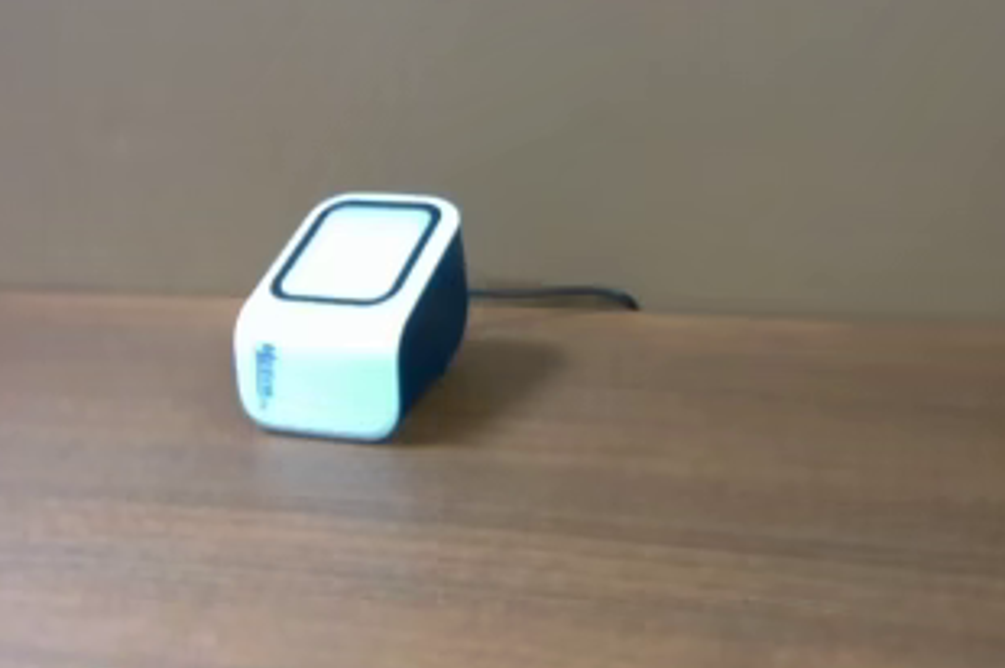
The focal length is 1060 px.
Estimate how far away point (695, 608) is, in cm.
39.2
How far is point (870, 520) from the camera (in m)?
0.44
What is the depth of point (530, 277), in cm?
65.0
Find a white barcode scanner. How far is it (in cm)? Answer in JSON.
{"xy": [354, 316], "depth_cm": 49.9}
